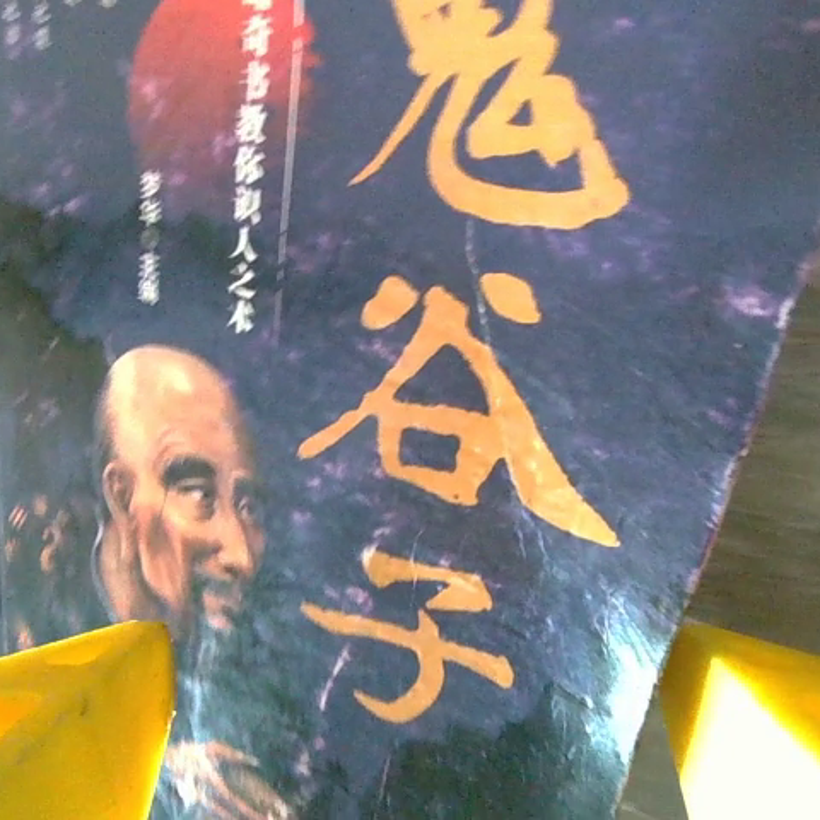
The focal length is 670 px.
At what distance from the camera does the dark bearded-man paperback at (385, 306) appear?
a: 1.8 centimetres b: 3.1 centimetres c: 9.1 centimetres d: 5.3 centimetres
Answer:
c: 9.1 centimetres
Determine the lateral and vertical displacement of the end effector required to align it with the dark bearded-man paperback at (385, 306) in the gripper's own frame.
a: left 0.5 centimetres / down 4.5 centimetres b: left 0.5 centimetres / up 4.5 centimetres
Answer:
b: left 0.5 centimetres / up 4.5 centimetres
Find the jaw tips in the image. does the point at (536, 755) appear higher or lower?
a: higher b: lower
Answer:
b: lower
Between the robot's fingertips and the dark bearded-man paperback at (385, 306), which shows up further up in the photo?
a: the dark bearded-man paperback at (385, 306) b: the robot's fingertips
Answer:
a: the dark bearded-man paperback at (385, 306)
